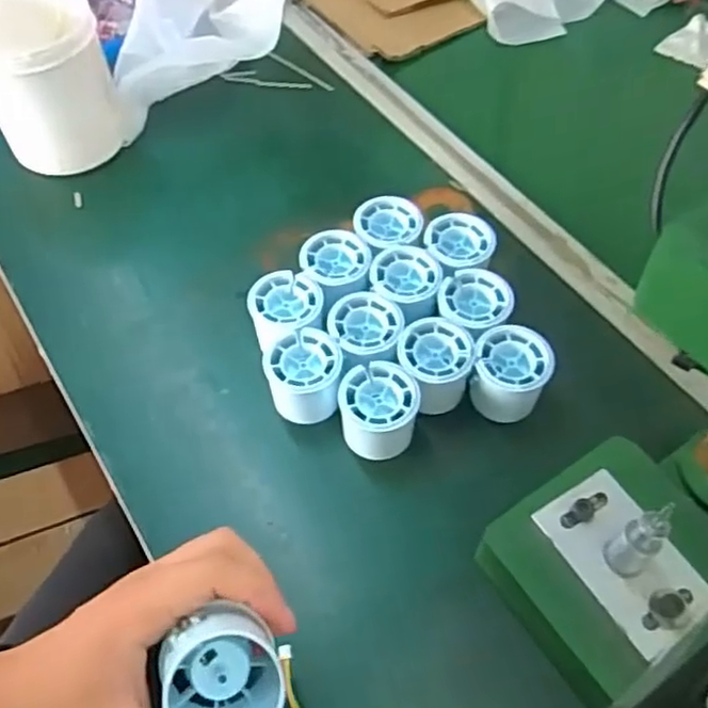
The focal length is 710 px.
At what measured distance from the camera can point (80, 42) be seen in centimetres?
59.3

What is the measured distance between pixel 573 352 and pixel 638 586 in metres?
0.22

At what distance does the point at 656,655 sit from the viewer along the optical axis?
0.39m

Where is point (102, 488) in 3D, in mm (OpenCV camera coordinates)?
(-385, 207, 1092)

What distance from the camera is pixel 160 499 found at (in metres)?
0.51

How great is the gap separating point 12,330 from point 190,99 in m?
0.47

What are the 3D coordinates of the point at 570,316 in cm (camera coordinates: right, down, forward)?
(18.3, -3.2, 60.1)

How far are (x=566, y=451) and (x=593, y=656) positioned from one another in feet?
0.47

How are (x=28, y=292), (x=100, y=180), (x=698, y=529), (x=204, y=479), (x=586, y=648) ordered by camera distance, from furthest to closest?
(x=100, y=180) → (x=28, y=292) → (x=204, y=479) → (x=698, y=529) → (x=586, y=648)

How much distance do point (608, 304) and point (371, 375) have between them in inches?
9.08

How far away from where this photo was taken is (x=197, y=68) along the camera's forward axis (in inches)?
27.44

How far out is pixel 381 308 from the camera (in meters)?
0.54

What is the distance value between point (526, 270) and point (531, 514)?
25.7cm

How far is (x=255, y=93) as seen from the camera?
2.493 feet

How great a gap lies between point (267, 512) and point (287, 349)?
0.12 meters

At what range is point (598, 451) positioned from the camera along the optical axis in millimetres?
465

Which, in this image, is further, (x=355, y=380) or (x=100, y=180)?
(x=100, y=180)

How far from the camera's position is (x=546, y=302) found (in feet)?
2.00

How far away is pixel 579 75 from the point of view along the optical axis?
894 millimetres

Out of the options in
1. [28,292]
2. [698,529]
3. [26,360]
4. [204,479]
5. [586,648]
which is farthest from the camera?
[26,360]

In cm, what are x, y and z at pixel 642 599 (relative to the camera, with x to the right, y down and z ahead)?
(16.6, 14.1, 41.0)

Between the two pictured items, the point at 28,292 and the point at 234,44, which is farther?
the point at 234,44

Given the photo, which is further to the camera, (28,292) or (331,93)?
(331,93)
